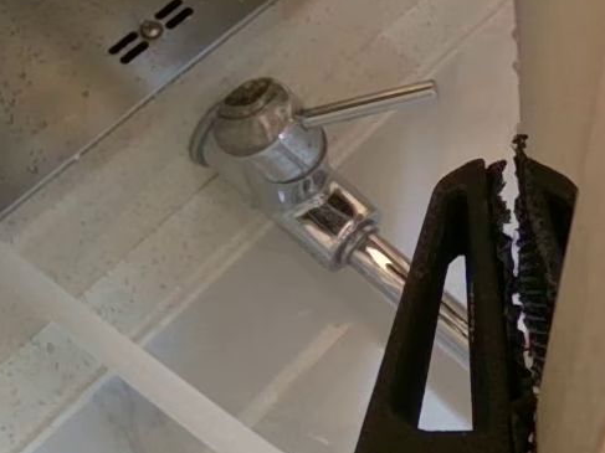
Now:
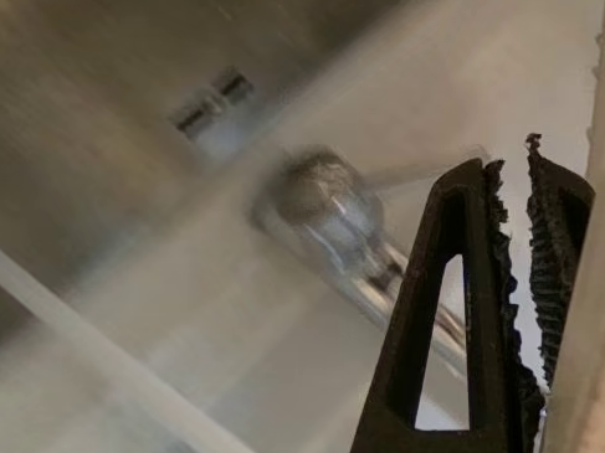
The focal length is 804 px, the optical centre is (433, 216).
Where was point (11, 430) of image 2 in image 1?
out of view
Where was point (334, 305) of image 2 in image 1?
[278, 243]
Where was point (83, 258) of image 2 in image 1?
[12, 188]
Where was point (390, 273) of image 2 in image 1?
[336, 209]
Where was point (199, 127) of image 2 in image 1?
[133, 51]
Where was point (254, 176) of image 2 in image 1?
[192, 105]
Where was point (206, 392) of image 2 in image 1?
[144, 332]
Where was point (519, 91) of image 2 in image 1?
[472, 26]
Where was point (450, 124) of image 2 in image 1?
[398, 57]
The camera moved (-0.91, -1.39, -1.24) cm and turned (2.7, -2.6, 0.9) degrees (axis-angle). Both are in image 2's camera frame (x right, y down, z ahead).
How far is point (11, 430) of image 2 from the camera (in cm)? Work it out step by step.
Same point in image 1: out of view, so can't triangulate
Estimated depth ≈ 41.8 cm
